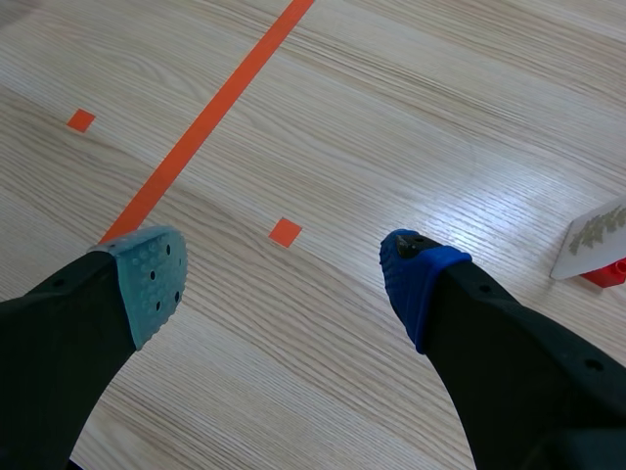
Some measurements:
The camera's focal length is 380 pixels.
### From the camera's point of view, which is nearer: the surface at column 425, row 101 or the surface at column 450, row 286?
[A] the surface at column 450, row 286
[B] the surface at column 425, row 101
A

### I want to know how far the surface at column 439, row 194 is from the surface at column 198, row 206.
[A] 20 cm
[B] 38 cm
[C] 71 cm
A

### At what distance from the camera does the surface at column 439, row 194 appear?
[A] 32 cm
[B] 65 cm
A

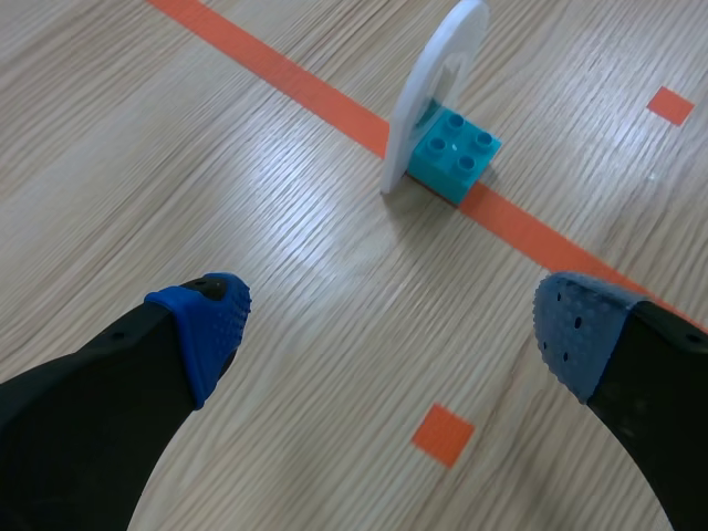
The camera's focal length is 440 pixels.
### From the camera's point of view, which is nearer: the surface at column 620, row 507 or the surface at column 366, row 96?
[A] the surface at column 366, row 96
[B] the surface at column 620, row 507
B

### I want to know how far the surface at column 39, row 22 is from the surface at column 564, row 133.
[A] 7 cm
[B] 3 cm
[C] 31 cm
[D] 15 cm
C

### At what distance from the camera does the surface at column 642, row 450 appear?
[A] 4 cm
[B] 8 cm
B

